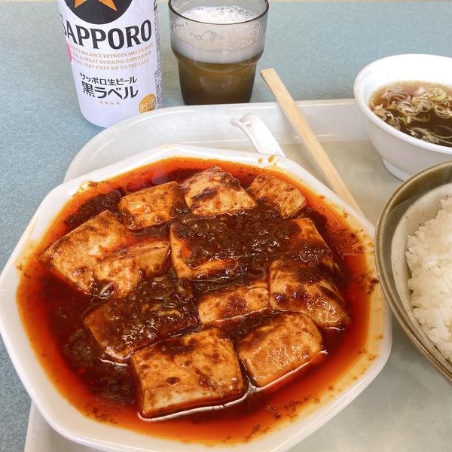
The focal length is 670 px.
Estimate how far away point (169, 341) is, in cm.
32.4
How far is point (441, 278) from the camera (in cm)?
32.9
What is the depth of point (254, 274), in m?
0.350
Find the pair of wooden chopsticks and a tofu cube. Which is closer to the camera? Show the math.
Pair of wooden chopsticks: pixel (307, 137), depth ≈ 42.8 cm
Tofu cube: pixel (187, 373), depth ≈ 30.8 cm
Compare the depths: 30.8 < 42.8
Closer to the camera: tofu cube
